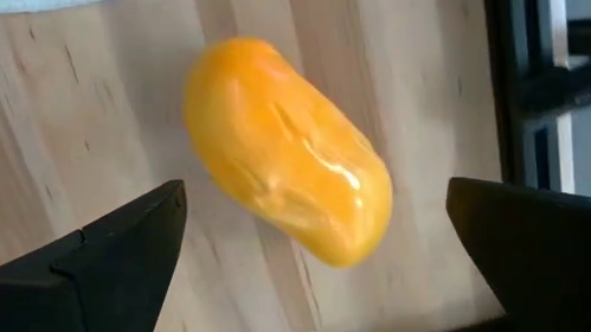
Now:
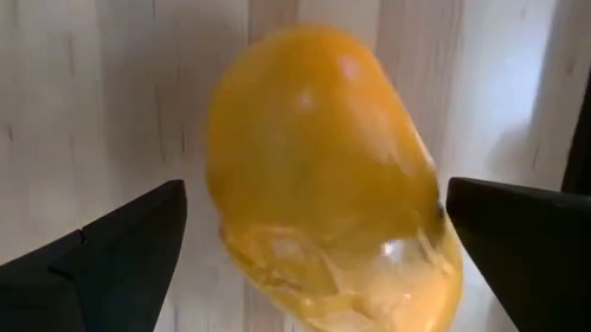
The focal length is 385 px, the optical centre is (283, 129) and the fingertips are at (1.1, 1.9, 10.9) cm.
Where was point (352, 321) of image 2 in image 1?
[290, 212]
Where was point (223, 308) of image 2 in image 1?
[245, 241]
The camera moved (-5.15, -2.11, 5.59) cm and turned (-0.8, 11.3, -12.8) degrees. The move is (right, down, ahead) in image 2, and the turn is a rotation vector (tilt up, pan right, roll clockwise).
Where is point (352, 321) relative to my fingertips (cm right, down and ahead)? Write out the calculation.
In image 1: (290, 212)
Lens distortion: small
Corrected for the turn = (290, 212) rotated by (0.8, -11.3, 12.8) degrees = (196, 199)
Shift in x = 196 - 352 = -156 px
Pixels from centre = 196 - 283 = -87 px
Depth = (focal length * move right - pixels from centre * move ahead) / shift = (385 * (-5.15) - (-87) * 5.59) / (-156) = (-1982.75 - (-486.33)) / (-156) = -1496.42 / (-156) = 9.6 cm
Right of the camera = (x - centre x) * depth / focal length = (352 - 283) * 9.6 / 385 = 1.7 cm
Down from the camera = (y - centre y) * depth / focal length = (321 - 129) * 9.6 / 385 = 4.8 cm
Offset = (right, down, depth) - fingertips = (1.7, 4.8, 9.6) - (1.1, 1.9, 10.9) = (0.6, 2.9, -1.3) cm
If I closed now, would that point be between the fingertips? no
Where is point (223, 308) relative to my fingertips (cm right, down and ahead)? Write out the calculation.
In image 1: (245, 241)
Lens distortion: small
Corrected for the turn = (245, 241) rotated by (0.8, -11.3, 12.8) degrees = (142, 220)
Shift in y = 220 - 308 = -88 px
Pixels from centre = 220 - 129 = 91 px
Depth = (focal length * move down - pixels from centre * move ahead) / shift = (385 * (-2.11) - 91 * 5.59) / (-88) = (-812.35 - 508.69) / (-88) = -1321.04 / (-88) = 15.0 cm
Right of the camera = (x - centre x) * depth / focal length = (223 - 283) * 15.0 / 385 = -2.3 cm
Down from the camera = (y - centre y) * depth / focal length = (308 - 129) * 15.0 / 385 = 7.0 cm
Offset = (right, down, depth) - fingertips = (-2.3, 7.0, 15.0) - (1.1, 1.9, 10.9) = (-3.4, 5.1, 4.1) cm
If I closed now, would that point be between the fingertips? no
